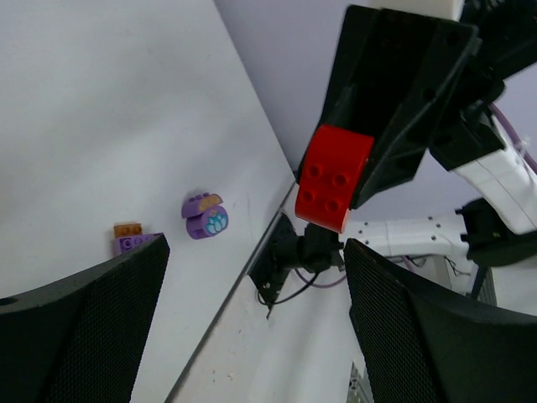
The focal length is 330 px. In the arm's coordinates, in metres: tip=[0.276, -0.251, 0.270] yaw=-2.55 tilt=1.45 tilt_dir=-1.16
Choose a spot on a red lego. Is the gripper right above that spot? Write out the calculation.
Red lego: pixel (334, 178)
Spot straight below the gripper: (8, 297)
Offset right in the image ≈ 0.031 m
Offset up in the image ≈ 0.041 m
Image right, in the arm's axes = (cos(yaw), sin(yaw)) = (cos(-2.55), sin(-2.55)) = (-0.830, -0.558)
Image up, in the arm's axes = (-sin(yaw), cos(yaw)) = (0.558, -0.830)
Move = offset right × image right + offset up × image up = 0.031 × (-0.830, -0.558) + 0.041 × (0.558, -0.830) = (-0.003, -0.051) m
New position = tip + move = (0.276, -0.251) + (-0.003, -0.051) = (0.273, -0.302) m
Length of the move = √((-0.003)² + (-0.051)²) = 0.051 m
Lined up (within 0.02 m)? 0.051 ≥ 0.02, so no
